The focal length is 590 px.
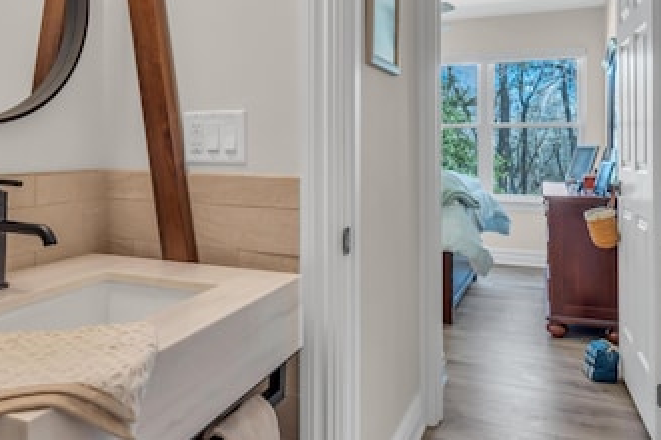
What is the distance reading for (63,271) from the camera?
1233 mm

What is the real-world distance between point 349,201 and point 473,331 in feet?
8.90

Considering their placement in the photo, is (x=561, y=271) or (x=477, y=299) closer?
(x=561, y=271)

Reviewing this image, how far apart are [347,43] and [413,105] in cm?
112

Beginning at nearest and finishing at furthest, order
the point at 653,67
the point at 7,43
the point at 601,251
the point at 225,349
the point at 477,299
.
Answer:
1. the point at 225,349
2. the point at 7,43
3. the point at 653,67
4. the point at 601,251
5. the point at 477,299

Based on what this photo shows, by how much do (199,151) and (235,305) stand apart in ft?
1.50

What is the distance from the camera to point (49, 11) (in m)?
1.23

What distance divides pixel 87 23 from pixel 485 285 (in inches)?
169

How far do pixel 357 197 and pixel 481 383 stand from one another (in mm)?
1924

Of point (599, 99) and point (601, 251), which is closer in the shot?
point (601, 251)

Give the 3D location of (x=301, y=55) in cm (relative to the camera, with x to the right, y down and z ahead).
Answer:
(-6, -35, 121)

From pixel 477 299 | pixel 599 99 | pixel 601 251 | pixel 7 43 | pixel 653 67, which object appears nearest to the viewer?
pixel 7 43

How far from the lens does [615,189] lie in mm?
3225

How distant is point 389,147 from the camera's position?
1.98 m

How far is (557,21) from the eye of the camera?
565 centimetres

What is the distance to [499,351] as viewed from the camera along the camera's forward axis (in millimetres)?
3489

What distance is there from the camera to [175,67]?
132 cm

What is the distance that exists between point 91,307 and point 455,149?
17.6ft

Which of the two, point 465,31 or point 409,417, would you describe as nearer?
point 409,417

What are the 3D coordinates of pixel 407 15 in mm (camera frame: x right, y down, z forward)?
(292, -793, 2203)

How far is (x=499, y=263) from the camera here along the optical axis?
19.4ft

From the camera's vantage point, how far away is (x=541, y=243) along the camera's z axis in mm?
5849

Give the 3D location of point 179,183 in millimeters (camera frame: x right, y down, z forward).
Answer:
(-346, -88, 1309)
